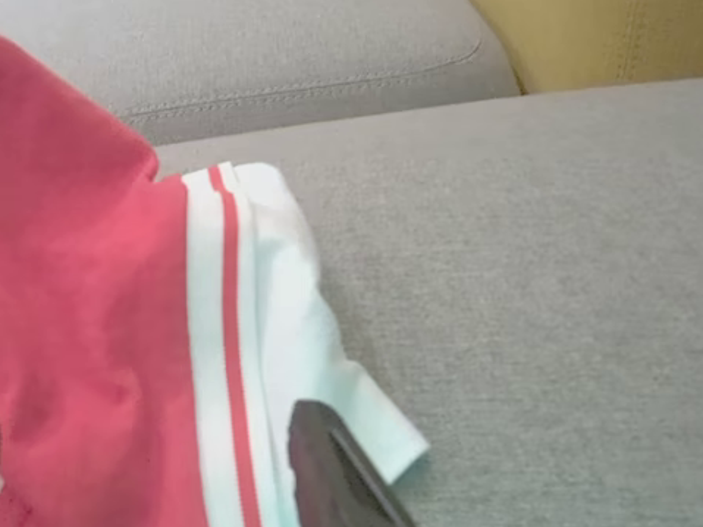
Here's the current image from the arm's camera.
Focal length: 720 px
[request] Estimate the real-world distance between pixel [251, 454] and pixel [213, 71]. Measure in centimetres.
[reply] Straight line: 45.5 cm.
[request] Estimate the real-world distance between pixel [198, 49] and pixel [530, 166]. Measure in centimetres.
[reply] Straight line: 36.0 cm.
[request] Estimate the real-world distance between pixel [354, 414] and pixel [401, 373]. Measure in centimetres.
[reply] Straight line: 3.0 cm.
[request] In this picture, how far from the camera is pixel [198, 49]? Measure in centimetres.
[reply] 58.8 cm from the camera.
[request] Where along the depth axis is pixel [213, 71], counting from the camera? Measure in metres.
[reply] It's 0.567 m away.
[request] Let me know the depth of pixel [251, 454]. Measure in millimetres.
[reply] Estimated at 162 mm.
